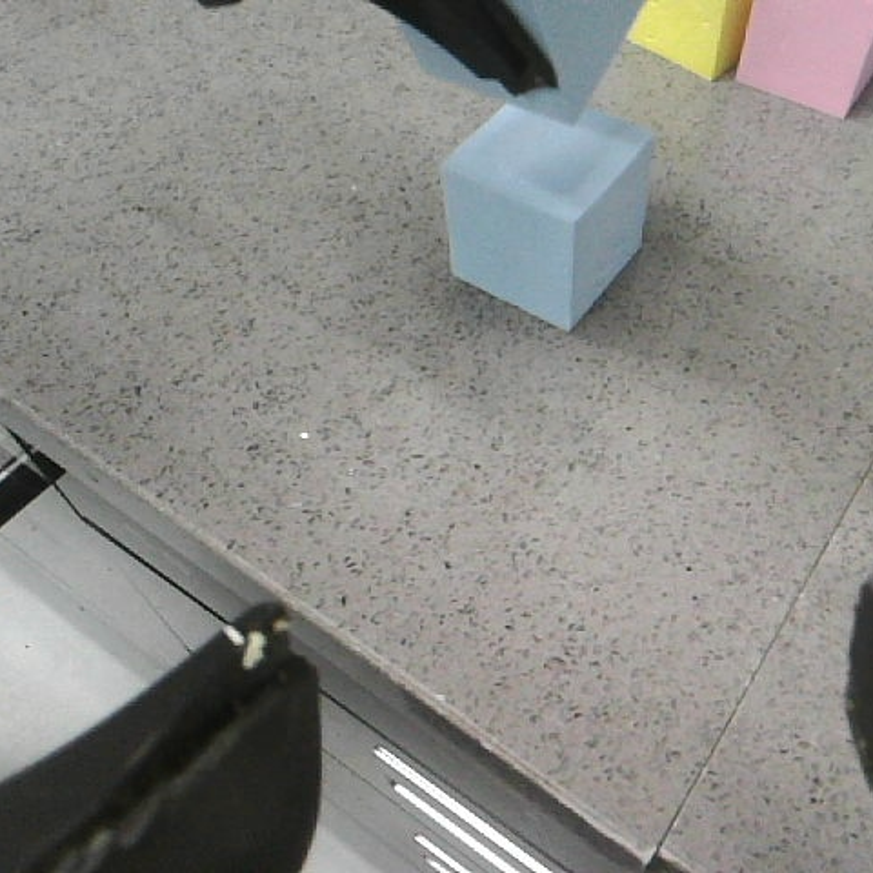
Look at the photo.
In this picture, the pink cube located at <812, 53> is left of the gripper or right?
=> right
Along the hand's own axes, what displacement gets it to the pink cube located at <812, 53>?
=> 11.6 cm right, then 8.2 cm up, then 37.1 cm forward
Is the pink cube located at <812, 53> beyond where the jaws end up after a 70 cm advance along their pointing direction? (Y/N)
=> N
